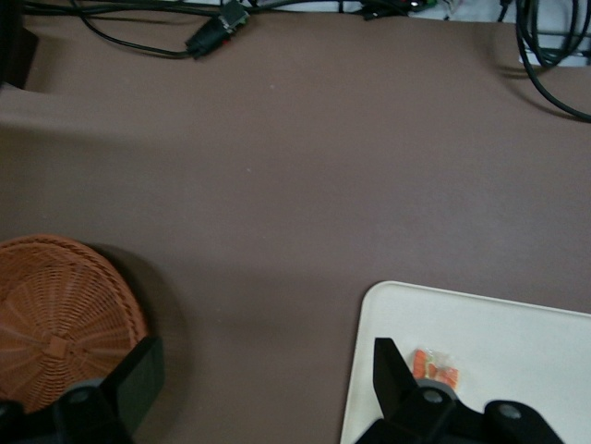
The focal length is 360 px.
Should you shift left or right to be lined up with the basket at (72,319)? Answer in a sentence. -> In this image, the basket at (72,319) sits on the gripper's left.
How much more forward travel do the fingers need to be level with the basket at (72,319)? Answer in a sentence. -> Measured along the approach axis, the fingertips are short of the basket at (72,319) by 28.4 cm.
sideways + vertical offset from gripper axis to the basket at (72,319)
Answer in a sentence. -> To center the basket at (72,319) on the tool axis, the gripper moves 27.9 cm left and 11.6 cm down.
